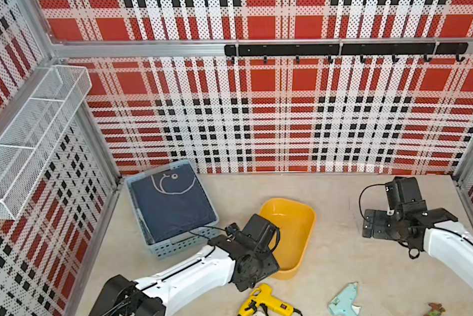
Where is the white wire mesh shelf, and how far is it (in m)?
(0, 187), 0.695 m
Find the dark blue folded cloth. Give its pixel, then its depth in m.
(170, 202), 1.082 m
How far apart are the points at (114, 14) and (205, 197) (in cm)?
50.5
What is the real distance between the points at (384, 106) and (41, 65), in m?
0.916
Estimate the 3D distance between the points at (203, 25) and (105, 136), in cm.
49.4
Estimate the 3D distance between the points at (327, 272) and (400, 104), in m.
0.536
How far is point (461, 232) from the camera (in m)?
0.606
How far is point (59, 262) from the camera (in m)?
0.976
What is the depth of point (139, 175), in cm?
114.9
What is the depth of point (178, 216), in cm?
105.7
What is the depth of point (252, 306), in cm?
91.1
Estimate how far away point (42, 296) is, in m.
0.900
